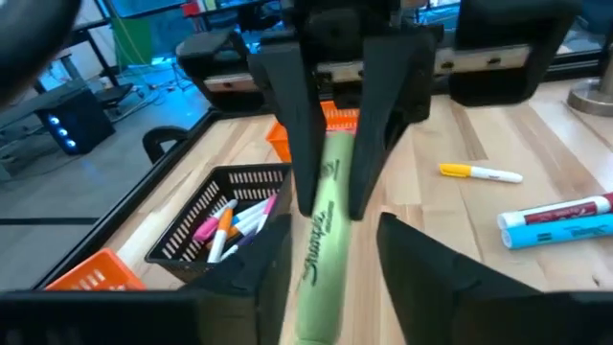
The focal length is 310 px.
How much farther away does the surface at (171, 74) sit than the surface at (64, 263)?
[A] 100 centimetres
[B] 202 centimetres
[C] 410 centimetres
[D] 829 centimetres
C
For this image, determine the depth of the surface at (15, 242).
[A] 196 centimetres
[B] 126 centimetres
A
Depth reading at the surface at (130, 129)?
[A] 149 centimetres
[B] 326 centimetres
B
